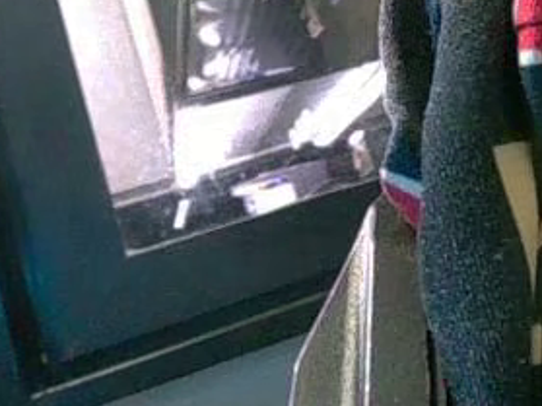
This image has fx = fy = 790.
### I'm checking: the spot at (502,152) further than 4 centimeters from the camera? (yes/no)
yes

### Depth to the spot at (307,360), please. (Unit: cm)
7.5 centimeters

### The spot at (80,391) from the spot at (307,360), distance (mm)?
599 millimeters

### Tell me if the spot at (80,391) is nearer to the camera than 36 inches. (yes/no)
yes

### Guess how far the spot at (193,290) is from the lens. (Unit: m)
0.676 meters

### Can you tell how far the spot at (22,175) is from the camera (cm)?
63.9 centimeters

